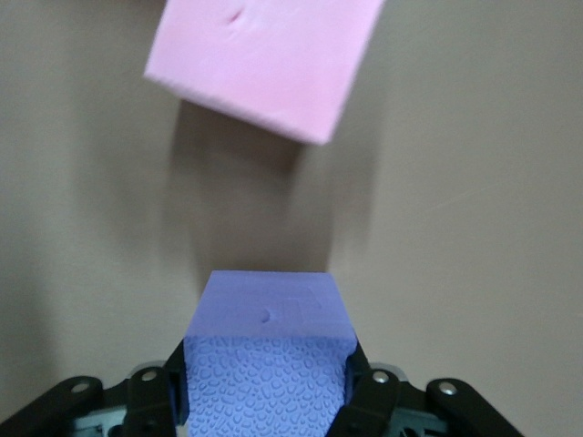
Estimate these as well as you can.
Compute the depth of the spot at pixel (445, 414) in camera coordinates. Use centimetres.
9.6
Determine whether the spot at pixel (402, 335) is positioned farther from the camera than the spot at pixel (16, 229). Reply YES or NO.
YES.
What's the range from the camera to the spot at pixel (284, 308)? Use centimetres.
15.0
What depth does the camera see the spot at pixel (178, 388) at? Use centimetres.
12.1
Find the distance between the spot at pixel (118, 56) and the camera. Use centimetres.
15.4
Estimate depth: the spot at pixel (118, 423). Use centimetres.
10.4
